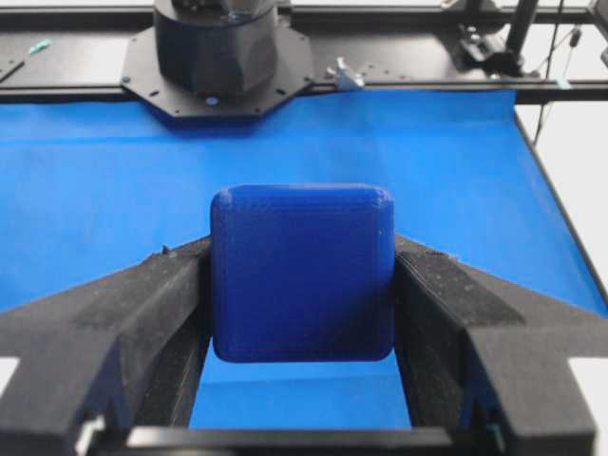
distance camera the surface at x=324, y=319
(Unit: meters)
approx. 0.136 meters
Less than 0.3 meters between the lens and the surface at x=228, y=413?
no
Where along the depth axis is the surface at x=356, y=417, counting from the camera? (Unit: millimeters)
approx. 403 millimeters
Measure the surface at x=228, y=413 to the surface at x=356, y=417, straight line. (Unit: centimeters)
approx. 8.5 centimeters
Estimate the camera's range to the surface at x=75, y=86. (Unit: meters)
approx. 0.607 meters
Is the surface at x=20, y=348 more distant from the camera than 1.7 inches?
yes
